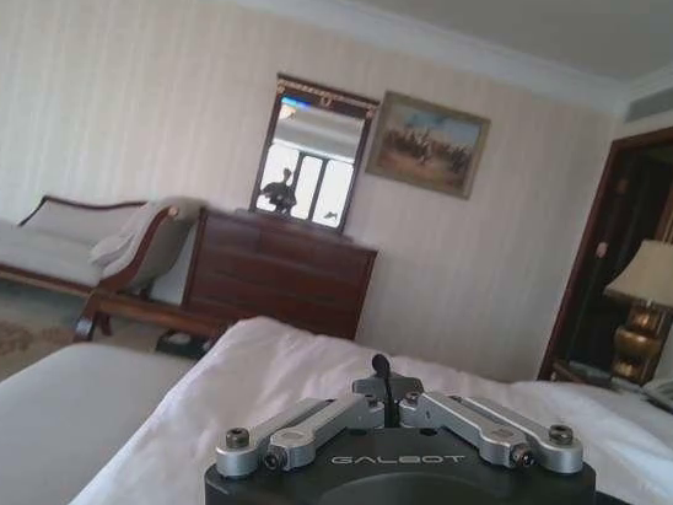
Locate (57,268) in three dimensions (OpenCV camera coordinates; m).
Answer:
(-1.588, 0.093, 2.810)

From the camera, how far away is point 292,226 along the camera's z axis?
318.9 centimetres

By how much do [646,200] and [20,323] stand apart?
410.6 cm

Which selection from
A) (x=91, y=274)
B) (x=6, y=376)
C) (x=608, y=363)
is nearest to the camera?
(x=6, y=376)

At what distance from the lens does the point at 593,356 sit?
3.52 metres

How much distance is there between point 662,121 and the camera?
305.1 centimetres

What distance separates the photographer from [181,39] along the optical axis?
3.45 metres

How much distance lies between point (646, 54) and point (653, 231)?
1199 mm

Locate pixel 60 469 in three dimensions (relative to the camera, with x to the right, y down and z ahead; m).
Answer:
(-0.533, 0.421, 0.934)

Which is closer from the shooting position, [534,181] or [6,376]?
[6,376]

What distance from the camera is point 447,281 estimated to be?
366.3 centimetres

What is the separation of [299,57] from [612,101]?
7.660 feet

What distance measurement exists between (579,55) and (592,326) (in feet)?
6.38

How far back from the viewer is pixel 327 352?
1.47m

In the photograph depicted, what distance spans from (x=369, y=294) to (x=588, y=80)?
7.457 ft

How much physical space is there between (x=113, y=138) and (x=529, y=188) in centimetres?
304.1

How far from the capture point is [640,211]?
3413 millimetres

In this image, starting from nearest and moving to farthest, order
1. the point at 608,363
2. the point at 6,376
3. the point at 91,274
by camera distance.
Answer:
the point at 6,376, the point at 91,274, the point at 608,363

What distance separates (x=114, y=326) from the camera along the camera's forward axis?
3.12 m

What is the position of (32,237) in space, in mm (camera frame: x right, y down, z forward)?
(-1945, -92, 3176)

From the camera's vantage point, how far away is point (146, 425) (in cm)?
81.1

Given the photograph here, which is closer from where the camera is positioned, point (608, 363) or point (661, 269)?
point (661, 269)

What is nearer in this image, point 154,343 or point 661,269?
point 661,269
